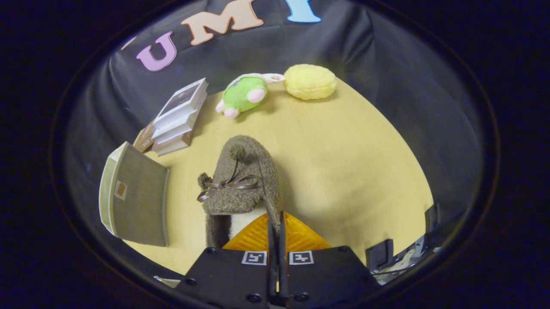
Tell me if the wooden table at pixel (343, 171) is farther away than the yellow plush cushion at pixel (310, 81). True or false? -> False.
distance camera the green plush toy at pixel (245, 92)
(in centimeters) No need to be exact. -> 33 centimeters.
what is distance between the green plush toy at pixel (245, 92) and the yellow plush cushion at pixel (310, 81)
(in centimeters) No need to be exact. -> 19 centimeters.
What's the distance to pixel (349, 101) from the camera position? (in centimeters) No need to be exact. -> 40 centimeters.
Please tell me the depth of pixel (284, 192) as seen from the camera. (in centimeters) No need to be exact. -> 26 centimeters.
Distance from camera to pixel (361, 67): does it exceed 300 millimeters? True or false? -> True.
